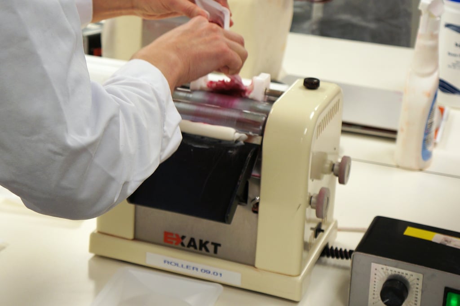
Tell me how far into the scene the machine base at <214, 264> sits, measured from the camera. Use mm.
Approximately 1009 millimeters.
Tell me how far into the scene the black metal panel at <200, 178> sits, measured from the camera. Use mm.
Approximately 984 millimeters.
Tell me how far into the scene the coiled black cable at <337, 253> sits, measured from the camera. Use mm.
Approximately 1059 millimeters.
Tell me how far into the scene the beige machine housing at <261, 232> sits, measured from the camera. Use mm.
Approximately 981 millimeters.
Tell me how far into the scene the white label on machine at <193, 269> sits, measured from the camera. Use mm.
Approximately 1019 millimeters.
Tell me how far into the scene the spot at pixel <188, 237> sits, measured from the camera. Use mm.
Approximately 1026 millimeters.
